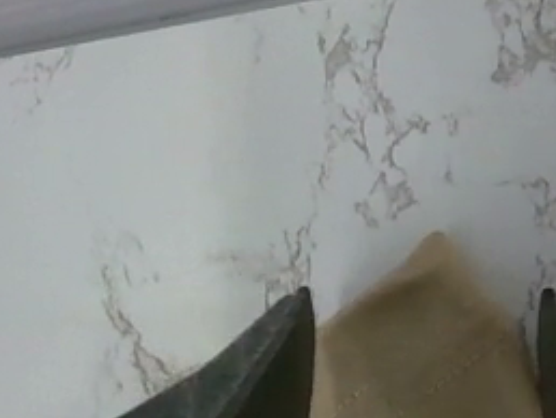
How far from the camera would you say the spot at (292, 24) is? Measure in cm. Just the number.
18.1
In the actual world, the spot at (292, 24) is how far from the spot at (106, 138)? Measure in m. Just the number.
0.049
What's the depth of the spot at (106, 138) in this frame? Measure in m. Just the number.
0.196
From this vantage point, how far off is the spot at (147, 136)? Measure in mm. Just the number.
192
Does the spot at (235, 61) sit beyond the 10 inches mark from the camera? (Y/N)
N
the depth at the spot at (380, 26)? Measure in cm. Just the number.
17.2
